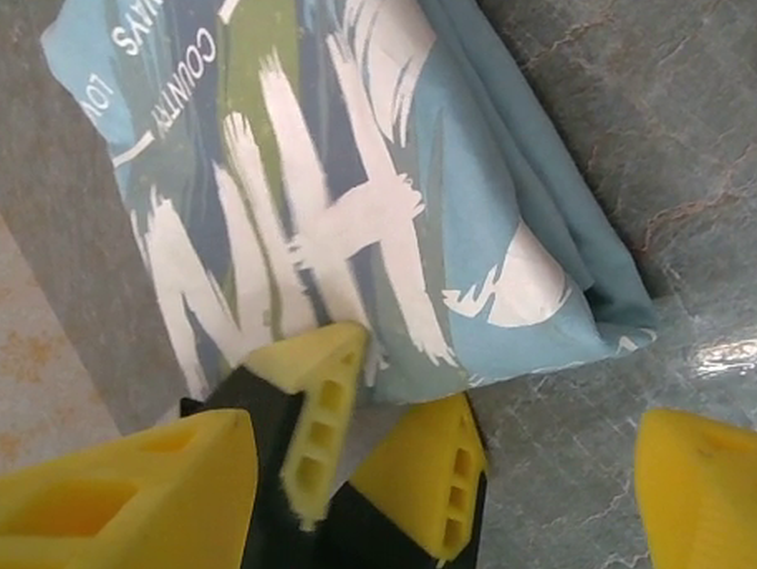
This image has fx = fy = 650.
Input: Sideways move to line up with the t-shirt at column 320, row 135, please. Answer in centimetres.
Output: Around 3.7 cm left.
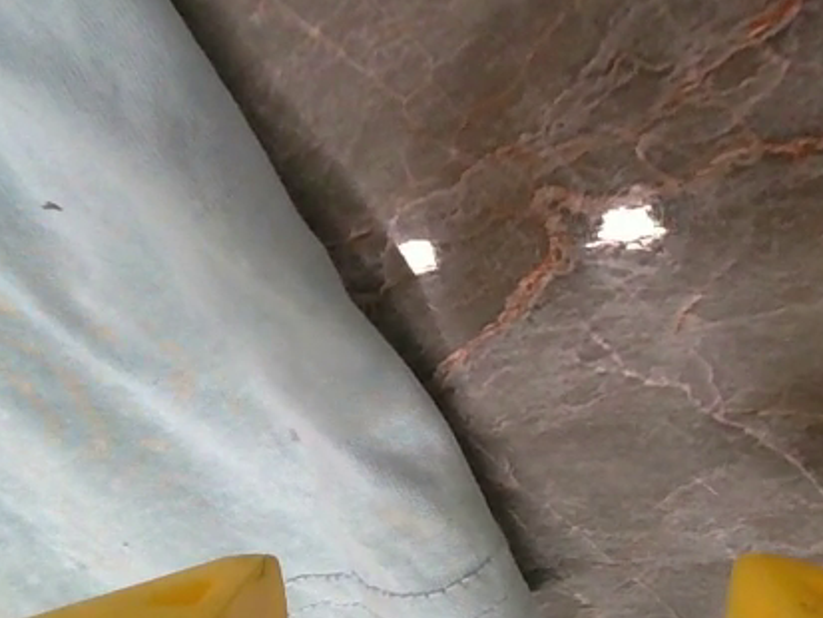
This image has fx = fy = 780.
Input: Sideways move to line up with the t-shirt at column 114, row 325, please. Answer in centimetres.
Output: Around 5.8 cm left.
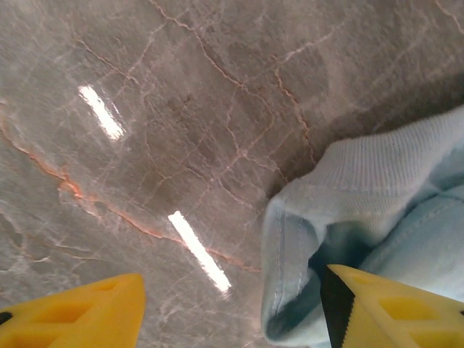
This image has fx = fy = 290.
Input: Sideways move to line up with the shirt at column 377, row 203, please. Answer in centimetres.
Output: Around 4.5 cm right.
